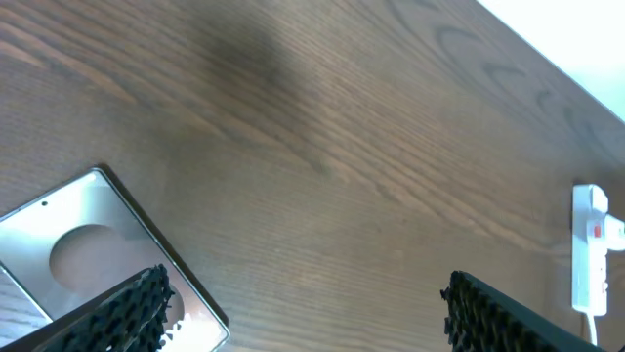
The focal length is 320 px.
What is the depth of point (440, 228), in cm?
39.1
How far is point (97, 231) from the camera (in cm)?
22.3
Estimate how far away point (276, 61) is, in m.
0.311
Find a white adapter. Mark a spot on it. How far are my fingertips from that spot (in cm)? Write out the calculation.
Where the fingertips would meet: at (311, 288), depth ~ 9.5 cm
White adapter: at (598, 228), depth ~ 49.8 cm
Ahead = object depth - fingertip depth = 49.8 - 9.5 = 40.3 cm
Right of the fingertips ~ 45.0 cm
Down from the fingertips ~ 4.9 cm
Total distance = sqrt(ahead**2 + right**2 + down**2) = sqrt(40.3**2 + 45.0**2 + 4.9**2) = 60.6 cm
